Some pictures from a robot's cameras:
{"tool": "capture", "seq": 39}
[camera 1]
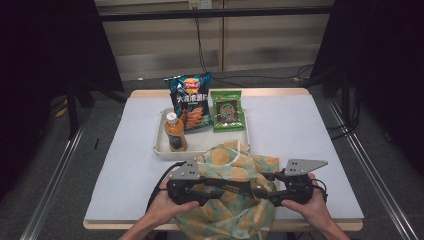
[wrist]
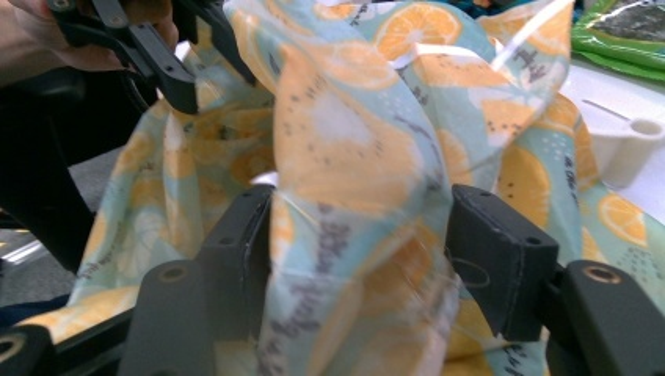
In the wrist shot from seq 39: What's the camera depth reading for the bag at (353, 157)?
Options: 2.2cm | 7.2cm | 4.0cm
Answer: 7.2cm
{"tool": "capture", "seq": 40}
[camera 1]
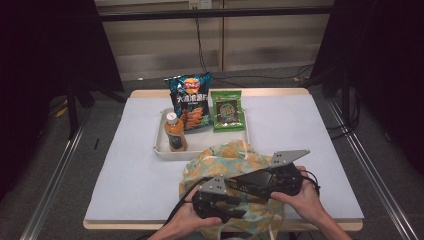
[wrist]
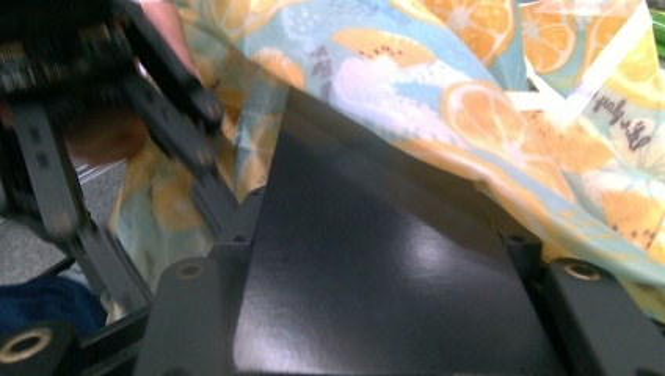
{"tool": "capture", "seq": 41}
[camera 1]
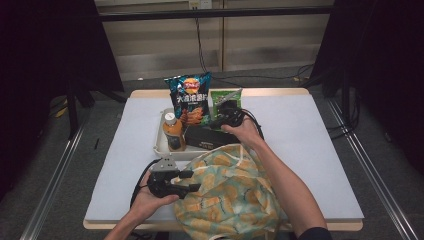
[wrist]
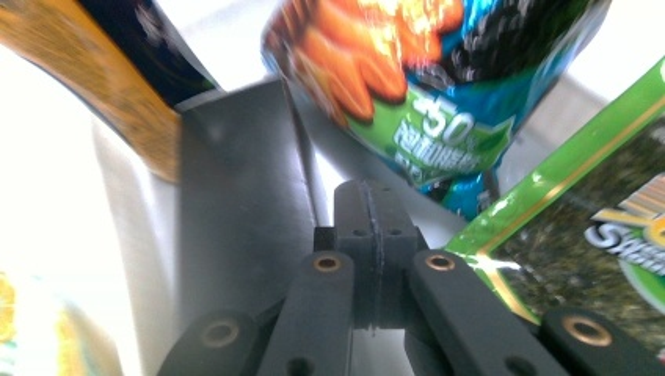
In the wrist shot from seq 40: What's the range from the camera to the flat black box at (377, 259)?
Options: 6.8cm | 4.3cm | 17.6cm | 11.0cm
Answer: 6.8cm
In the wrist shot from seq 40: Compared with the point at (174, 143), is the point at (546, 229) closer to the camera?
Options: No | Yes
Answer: Yes
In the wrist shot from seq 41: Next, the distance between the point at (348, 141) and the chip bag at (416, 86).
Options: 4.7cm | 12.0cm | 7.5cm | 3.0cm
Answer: 7.5cm
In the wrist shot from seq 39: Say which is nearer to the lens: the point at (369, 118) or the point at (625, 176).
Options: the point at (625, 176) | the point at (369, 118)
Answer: the point at (369, 118)
